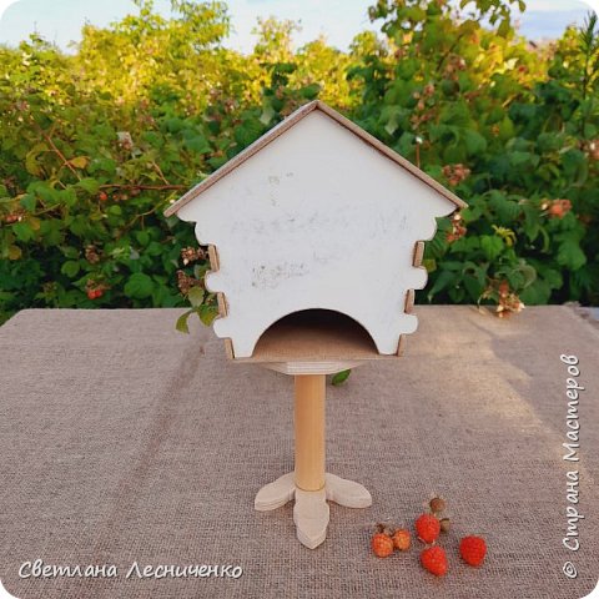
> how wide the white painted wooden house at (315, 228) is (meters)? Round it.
Looks like 0.16 meters.
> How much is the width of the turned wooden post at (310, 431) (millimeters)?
Somewhere near 19 millimeters.
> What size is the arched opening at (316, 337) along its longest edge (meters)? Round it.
Best guess, 0.07 meters.
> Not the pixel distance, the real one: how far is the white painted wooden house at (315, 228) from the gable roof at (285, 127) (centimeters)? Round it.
About 6 centimeters.
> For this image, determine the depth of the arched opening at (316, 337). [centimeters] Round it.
Looks like 55 centimeters.
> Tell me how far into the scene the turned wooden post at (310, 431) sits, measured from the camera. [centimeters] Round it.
I'd estimate 58 centimeters.
